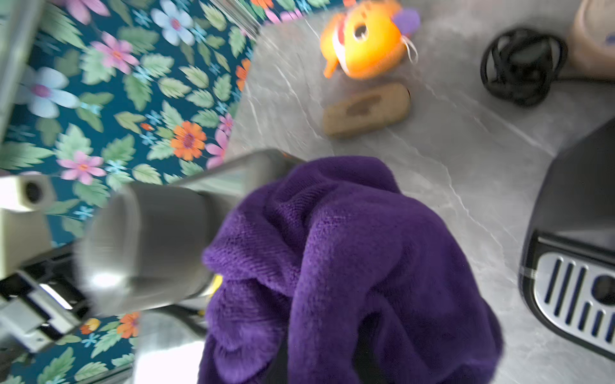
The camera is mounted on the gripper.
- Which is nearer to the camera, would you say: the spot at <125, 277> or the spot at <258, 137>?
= spot at <125, 277>
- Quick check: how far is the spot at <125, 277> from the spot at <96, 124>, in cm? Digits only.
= 56.8
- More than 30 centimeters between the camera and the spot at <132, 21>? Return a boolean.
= true
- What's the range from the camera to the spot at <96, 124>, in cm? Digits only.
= 48.0
